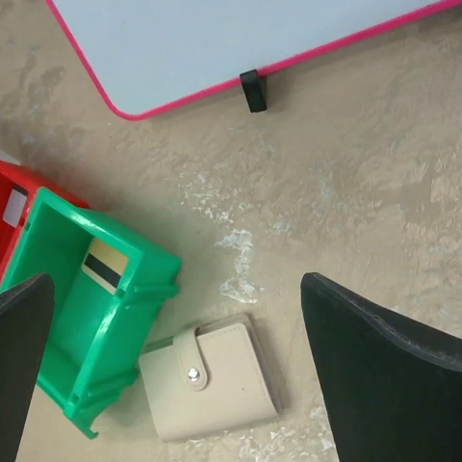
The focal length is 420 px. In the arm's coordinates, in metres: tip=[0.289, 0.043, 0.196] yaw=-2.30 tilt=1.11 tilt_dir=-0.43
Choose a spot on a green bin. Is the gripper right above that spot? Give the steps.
Green bin: pixel (95, 355)
Going straight down, the gripper lands at: (307, 287)
Offset right in the image ≈ -0.133 m
Offset up in the image ≈ -0.048 m
Image right, in the arm's axes = (cos(yaw), sin(yaw)) = (cos(-2.30), sin(-2.30)) = (-0.666, -0.746)
Image up, in the arm's axes = (-sin(yaw), cos(yaw)) = (0.746, -0.666)
Move = offset right · image right + offset up · image up = -0.133 · (-0.666, -0.746) + (-0.048) · (0.746, -0.666) = (0.053, 0.131) m
Goal = tip + move = (0.289, 0.043) + (0.053, 0.131) = (0.342, 0.174) m
Length of the move = √(0.053² + 0.131²) = 0.141 m
Lined up (within 0.02 m)? 0.141 ≥ 0.02, so no
